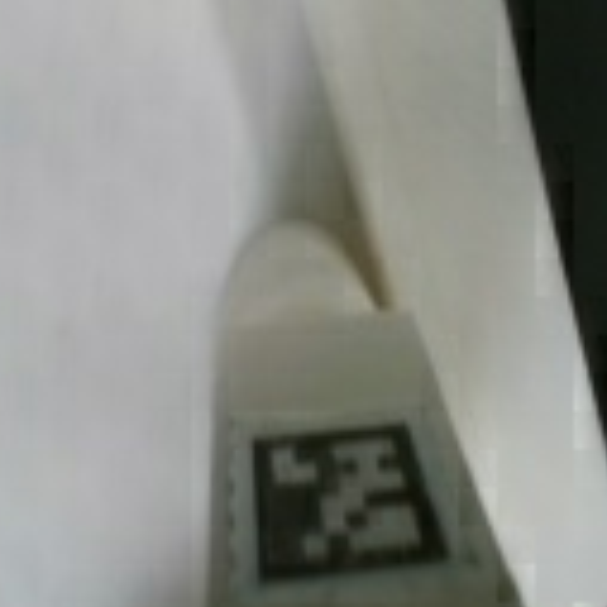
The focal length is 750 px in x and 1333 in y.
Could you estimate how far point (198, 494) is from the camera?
0.492ft

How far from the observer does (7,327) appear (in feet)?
0.467

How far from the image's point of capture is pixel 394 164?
0.394 feet

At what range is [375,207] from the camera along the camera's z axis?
4.76 inches

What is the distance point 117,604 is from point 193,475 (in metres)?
0.022

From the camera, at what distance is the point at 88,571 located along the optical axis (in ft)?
0.492

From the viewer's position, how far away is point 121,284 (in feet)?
0.471

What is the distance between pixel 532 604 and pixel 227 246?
6.7cm

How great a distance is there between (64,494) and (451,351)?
0.251ft

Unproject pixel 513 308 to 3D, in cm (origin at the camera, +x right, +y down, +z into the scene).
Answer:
(3.5, 0.0, 12.5)

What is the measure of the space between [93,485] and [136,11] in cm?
5.2

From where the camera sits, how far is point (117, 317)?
0.473 feet

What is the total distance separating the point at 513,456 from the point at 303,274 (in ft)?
0.132

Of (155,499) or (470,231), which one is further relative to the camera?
(155,499)

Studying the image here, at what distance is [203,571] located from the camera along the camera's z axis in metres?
0.152

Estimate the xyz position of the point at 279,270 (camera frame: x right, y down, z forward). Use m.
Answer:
(-0.004, -0.003, 0.133)

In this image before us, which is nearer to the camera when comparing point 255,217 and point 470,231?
point 470,231

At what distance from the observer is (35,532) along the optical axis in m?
0.148

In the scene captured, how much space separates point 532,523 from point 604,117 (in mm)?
52

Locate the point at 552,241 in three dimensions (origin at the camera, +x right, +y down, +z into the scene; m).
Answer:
(0.041, -0.006, 0.125)

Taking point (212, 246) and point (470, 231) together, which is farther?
point (212, 246)
